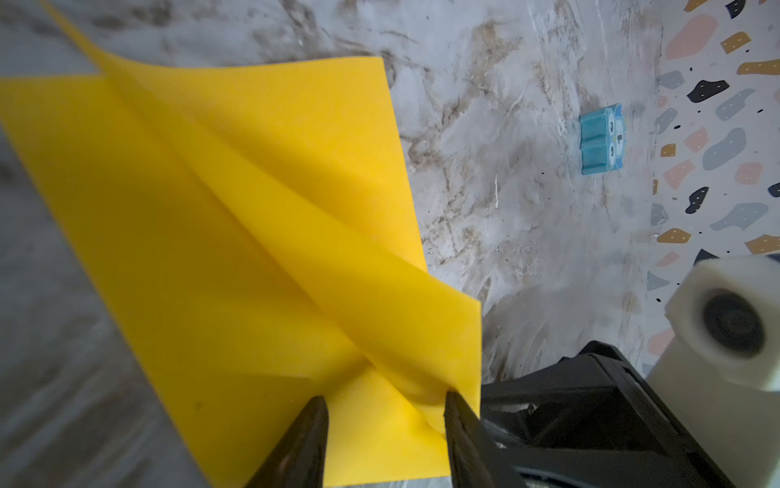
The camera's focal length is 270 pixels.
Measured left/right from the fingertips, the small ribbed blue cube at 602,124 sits 0.186 meters right.
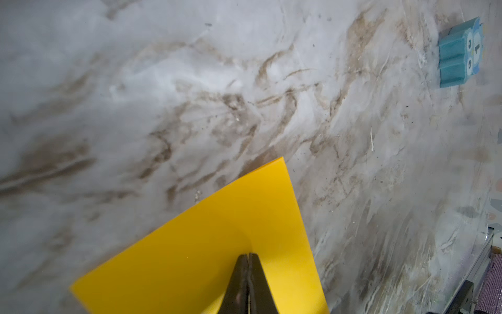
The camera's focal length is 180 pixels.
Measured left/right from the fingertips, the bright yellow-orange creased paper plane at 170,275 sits 0.034 meters left.
